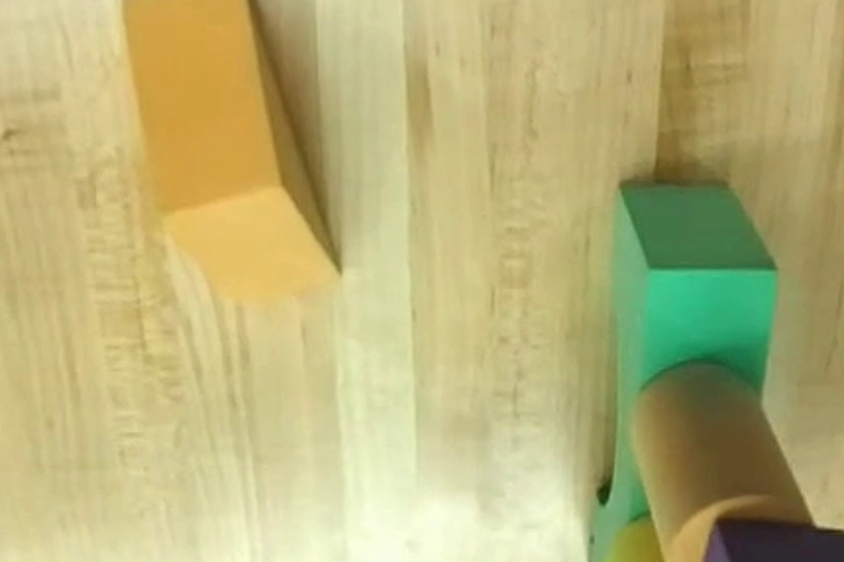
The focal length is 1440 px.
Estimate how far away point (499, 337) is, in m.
0.496
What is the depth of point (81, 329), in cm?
48.2
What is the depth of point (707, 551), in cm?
35.5
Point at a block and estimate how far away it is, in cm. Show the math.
Pixel: (236, 199)
Edges: (147, 165), (289, 118)
Size in the image = sqrt((289 - 147)**2 + (165 - 118)**2) = 150 px
True size ~ 4.3 cm
Distance from the camera = focal length * true size / size in the image = 1440 * 4.3 / 150 = 41.3 cm
